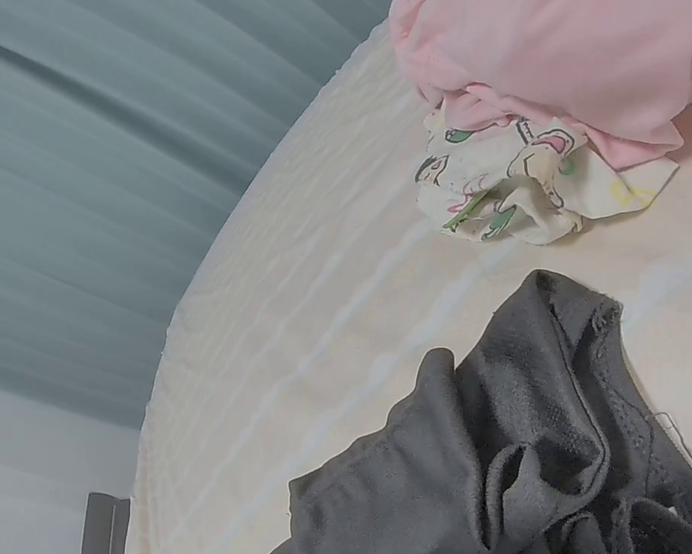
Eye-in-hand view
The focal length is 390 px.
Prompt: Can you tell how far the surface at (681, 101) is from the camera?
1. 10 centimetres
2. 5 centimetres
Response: 1.

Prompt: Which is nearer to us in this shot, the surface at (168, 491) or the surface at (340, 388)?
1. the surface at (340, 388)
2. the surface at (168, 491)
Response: 1.

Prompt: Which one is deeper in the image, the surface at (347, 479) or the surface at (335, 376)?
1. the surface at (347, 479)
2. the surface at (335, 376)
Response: 2.

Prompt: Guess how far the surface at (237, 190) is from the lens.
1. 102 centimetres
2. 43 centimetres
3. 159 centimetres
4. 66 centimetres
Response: 3.

